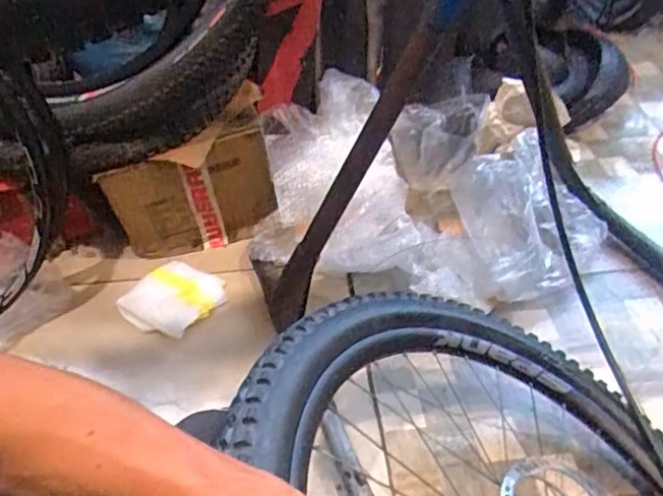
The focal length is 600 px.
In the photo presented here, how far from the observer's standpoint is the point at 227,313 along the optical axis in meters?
1.060

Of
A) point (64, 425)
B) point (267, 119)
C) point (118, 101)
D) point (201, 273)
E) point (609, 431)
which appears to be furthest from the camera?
point (267, 119)

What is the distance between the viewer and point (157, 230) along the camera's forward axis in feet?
3.734

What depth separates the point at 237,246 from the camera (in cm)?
117.3

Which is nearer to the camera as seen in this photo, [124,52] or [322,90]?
[124,52]

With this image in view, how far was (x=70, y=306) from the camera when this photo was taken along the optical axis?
1.078m

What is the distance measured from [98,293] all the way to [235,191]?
0.314 meters

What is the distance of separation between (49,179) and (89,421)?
0.763 m

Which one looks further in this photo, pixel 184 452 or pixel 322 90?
pixel 322 90

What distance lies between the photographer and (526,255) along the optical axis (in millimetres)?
1034

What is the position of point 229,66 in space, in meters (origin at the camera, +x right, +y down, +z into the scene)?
(-0.175, -0.310, 1.022)

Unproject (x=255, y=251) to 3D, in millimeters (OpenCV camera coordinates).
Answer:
(-143, 7, 1128)

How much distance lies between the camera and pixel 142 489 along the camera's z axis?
356mm

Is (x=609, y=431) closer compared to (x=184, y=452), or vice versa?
(x=184, y=452)

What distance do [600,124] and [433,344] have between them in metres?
0.974

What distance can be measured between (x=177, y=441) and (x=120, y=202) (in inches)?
30.06

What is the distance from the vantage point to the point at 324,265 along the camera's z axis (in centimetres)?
108.7

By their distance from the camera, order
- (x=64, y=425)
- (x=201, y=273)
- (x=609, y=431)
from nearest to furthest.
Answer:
1. (x=64, y=425)
2. (x=609, y=431)
3. (x=201, y=273)

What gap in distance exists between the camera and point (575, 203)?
1084 mm

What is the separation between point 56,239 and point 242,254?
0.358m

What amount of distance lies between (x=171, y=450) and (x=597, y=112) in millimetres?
1286

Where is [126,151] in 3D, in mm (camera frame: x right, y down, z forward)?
(-334, -157, 974)

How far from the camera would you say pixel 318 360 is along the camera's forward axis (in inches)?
23.55
